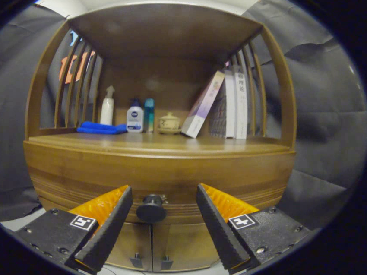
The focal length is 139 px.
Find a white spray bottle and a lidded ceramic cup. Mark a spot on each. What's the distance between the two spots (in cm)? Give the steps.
White spray bottle: pixel (107, 106), depth ~ 47.7 cm
Lidded ceramic cup: pixel (168, 122), depth ~ 45.1 cm
Difference across the image ~ 23.8 cm
Depth difference = 47.7 - 45.1 = 2.6 cm
Total distance = sqrt(difference across the image**2 + depth difference**2) = sqrt(23.8**2 + 2.6**2) = 23.9 cm
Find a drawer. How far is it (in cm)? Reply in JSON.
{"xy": [161, 177], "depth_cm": 17.9}
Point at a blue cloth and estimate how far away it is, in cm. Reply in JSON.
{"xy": [101, 127], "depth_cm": 38.7}
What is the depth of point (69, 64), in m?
0.283
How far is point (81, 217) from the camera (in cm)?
6.6
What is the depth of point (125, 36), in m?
0.337
